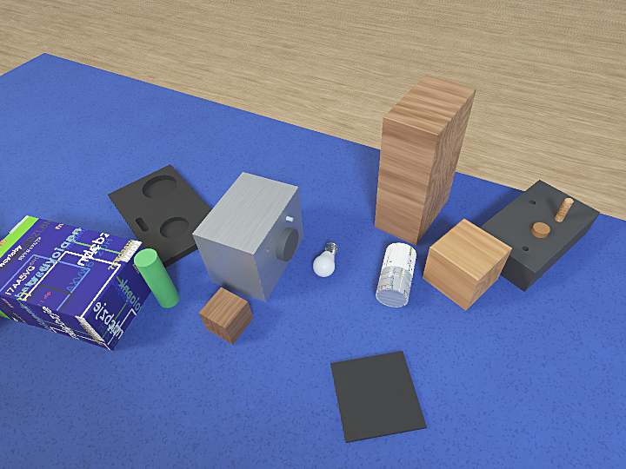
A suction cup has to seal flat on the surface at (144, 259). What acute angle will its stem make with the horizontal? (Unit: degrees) 90
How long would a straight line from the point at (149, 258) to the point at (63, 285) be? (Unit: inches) 3.3
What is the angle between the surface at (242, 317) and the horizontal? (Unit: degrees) 90
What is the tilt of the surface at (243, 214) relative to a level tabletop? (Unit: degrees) 0
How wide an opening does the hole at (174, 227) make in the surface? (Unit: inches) 1.4
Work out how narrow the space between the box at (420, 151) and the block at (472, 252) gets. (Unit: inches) 1.3
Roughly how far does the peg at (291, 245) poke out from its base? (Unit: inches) 0.3
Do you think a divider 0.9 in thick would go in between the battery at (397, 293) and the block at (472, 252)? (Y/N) N
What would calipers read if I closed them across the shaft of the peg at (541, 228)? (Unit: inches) 0.6
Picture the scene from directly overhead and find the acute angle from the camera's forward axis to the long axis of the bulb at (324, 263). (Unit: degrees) 24
